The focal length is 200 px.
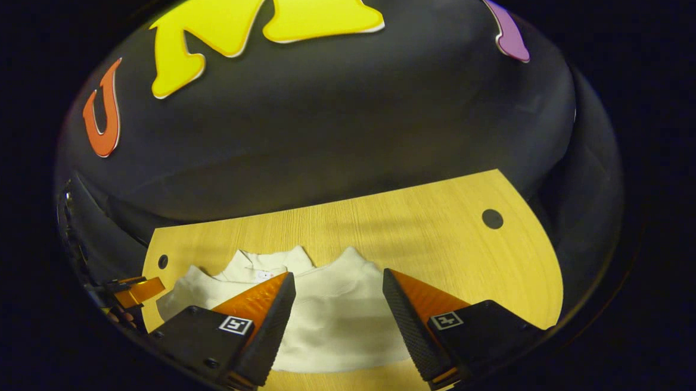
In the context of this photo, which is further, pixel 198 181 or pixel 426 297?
pixel 198 181

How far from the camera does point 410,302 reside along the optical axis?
9.1cm

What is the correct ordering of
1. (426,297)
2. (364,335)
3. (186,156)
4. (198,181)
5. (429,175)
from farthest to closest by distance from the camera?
(429,175)
(198,181)
(186,156)
(364,335)
(426,297)

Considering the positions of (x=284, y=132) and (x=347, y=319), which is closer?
(x=347, y=319)

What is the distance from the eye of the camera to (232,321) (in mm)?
59

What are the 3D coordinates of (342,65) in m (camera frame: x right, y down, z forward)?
(-0.004, -0.202, 0.202)

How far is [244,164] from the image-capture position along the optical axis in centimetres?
30.8

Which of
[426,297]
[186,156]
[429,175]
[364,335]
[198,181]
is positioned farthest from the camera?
[429,175]

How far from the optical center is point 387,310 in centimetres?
23.4

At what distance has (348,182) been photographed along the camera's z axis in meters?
0.394

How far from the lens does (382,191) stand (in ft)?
1.440

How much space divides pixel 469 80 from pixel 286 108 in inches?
12.57

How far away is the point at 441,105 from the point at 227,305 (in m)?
0.394

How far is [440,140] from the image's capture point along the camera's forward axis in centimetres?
33.6

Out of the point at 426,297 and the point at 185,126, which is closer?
the point at 426,297

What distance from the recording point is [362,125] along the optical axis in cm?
28.9

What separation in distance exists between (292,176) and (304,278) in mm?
213

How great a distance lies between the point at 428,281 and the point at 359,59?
40.5 centimetres

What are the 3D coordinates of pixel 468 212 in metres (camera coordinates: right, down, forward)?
(0.271, 0.043, 0.363)

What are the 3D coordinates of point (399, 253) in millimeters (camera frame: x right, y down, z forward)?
(95, 118, 323)

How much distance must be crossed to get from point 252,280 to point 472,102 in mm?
558

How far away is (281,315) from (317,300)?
7.68 inches

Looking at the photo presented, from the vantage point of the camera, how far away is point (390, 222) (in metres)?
0.372
